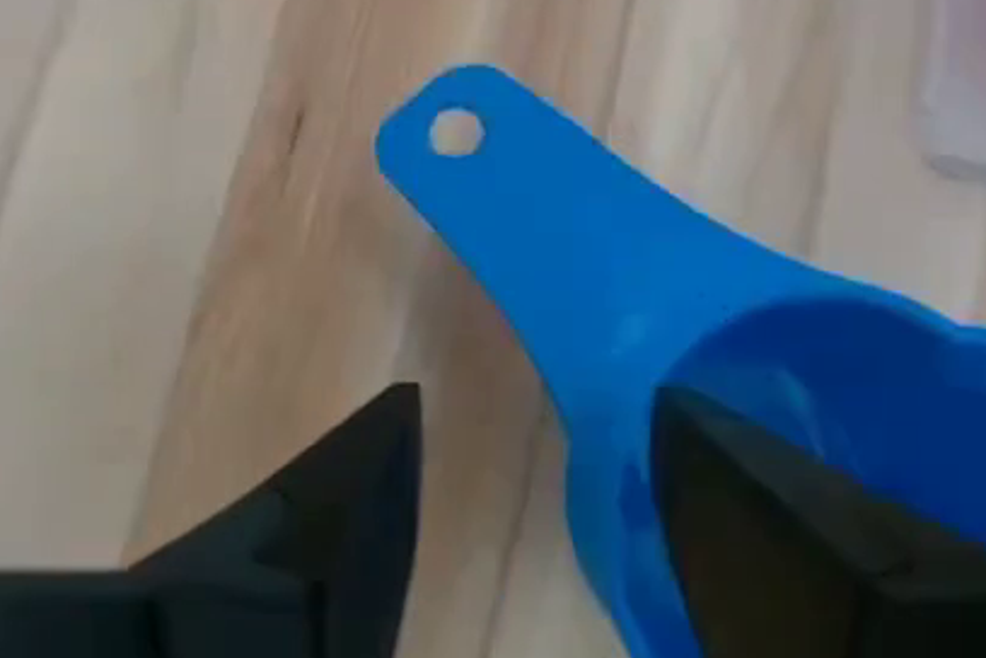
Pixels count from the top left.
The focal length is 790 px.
How far up or down in the gripper frame must the TCP shift to be aligned with the blue measuring cup?
Looking through the wrist camera, the vertical separation between the gripper's forward line and the blue measuring cup is 11 millimeters up.
how far forward along the gripper's pointing direction is the blue measuring cup relative to the finger tips
In the pointing direction, the distance still to close between the jaws and the blue measuring cup is 21 millimeters.
Which side would I find the blue measuring cup on relative to my fingers, left or right?
To line up with the blue measuring cup, the gripper must shift right.
